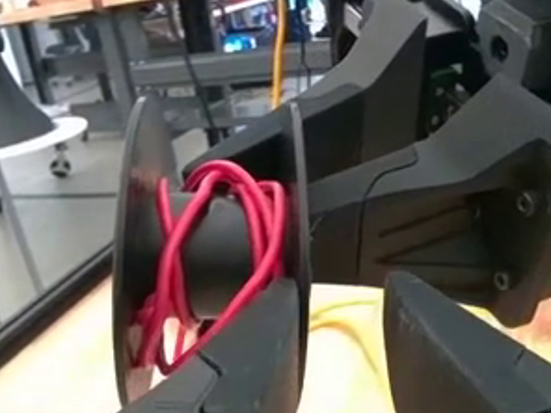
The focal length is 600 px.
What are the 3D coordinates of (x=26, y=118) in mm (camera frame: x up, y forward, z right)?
(258, 1772, -723)

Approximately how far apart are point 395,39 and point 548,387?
0.404ft

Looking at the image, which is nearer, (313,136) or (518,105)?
(518,105)

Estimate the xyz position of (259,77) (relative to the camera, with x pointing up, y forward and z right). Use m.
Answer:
(0.490, 2.283, -0.058)

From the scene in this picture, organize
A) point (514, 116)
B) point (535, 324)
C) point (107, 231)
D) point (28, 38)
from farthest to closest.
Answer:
point (28, 38) → point (107, 231) → point (535, 324) → point (514, 116)

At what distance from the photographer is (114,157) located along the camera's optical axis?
366.4 cm

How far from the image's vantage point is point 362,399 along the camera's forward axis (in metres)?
0.367

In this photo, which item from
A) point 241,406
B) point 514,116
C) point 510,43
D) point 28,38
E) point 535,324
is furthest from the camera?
point 28,38

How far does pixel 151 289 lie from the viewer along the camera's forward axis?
0.428 feet

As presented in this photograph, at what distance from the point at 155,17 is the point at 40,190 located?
134.0cm

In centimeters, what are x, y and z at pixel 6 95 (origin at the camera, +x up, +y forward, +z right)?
(31.6, 173.2, -76.6)

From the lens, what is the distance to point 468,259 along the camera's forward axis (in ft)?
0.498

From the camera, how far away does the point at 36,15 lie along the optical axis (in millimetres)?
2429

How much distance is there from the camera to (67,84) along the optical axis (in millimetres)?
3588

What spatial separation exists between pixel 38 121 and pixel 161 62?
767mm

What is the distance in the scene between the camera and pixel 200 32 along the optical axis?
9.100 feet

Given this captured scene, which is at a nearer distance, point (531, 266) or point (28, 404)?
point (531, 266)

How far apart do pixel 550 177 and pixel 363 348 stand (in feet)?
1.002

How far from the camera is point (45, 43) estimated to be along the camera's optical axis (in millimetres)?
3419

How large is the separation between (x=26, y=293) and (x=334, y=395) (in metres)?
2.132

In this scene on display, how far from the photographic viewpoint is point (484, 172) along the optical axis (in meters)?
0.130

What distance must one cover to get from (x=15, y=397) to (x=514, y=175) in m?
0.408

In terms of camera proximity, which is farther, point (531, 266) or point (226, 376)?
point (531, 266)
